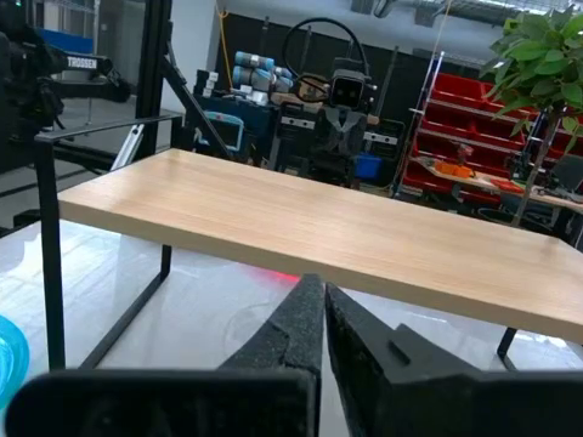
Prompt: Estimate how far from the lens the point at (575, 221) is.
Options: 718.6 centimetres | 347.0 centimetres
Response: 347.0 centimetres

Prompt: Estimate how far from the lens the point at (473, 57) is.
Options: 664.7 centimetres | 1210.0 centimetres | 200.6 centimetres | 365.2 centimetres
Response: 365.2 centimetres

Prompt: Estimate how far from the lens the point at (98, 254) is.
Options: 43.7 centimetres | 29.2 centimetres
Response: 43.7 centimetres

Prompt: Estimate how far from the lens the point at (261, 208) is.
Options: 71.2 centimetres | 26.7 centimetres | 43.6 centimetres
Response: 26.7 centimetres

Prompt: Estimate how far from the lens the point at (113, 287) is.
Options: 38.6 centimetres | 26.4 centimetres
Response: 38.6 centimetres

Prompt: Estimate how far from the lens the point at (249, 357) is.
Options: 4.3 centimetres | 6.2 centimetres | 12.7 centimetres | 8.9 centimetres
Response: 6.2 centimetres

